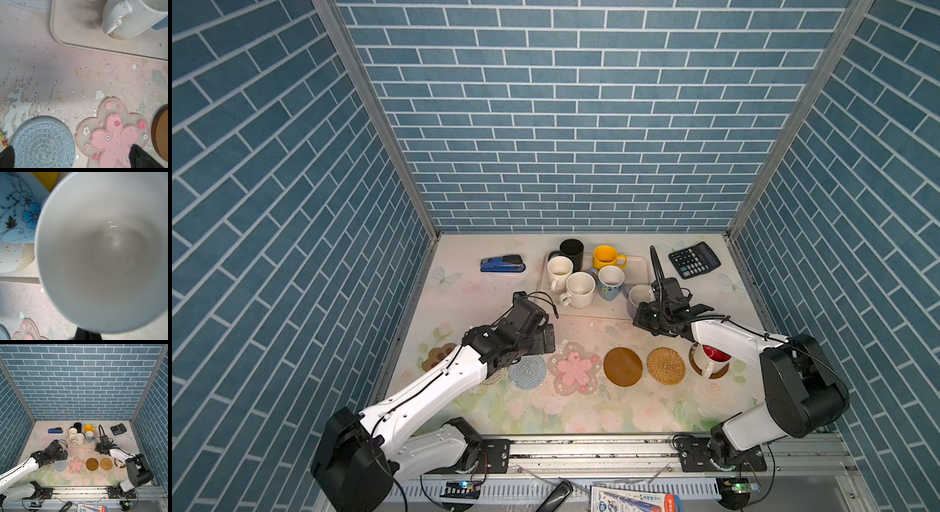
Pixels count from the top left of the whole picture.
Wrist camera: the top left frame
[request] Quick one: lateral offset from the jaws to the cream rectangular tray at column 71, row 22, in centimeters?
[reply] right by 0.3 cm
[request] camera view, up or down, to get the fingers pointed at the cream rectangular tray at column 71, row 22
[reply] up
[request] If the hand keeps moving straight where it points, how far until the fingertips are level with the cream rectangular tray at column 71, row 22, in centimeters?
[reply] ~20.0 cm
